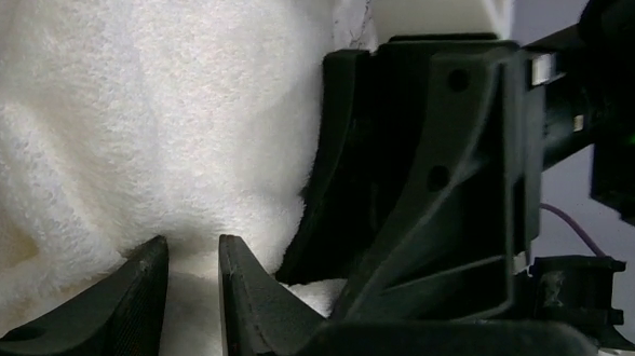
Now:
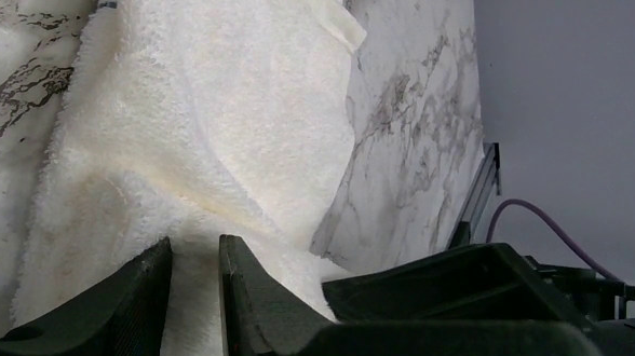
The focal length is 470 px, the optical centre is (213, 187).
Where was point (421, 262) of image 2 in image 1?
moved
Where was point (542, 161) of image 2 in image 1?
hidden
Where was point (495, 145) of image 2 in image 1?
hidden
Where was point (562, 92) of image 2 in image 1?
hidden
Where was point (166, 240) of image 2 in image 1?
moved
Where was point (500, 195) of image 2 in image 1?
hidden
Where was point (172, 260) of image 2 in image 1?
moved
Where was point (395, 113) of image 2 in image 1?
hidden
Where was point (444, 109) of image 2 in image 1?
hidden
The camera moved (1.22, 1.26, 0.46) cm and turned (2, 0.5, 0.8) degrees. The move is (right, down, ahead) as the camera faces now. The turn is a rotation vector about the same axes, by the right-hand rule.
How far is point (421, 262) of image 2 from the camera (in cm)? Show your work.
Match in image 1: it moved, so can't triangulate
Estimated depth ≈ 20.8 cm
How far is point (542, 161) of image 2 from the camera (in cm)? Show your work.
Match in image 1: hidden, so can't triangulate
Estimated depth ≈ 67.6 cm
